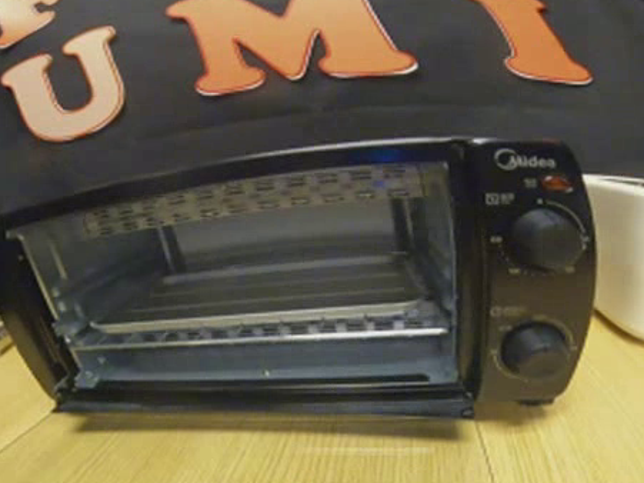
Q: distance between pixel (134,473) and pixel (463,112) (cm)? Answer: 73.0 cm
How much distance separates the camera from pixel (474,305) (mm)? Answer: 239 mm
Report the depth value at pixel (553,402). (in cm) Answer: 27.5 cm
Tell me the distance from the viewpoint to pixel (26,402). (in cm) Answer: 33.5 cm
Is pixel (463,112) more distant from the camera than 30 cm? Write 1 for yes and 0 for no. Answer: 1
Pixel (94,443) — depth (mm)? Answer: 263 mm
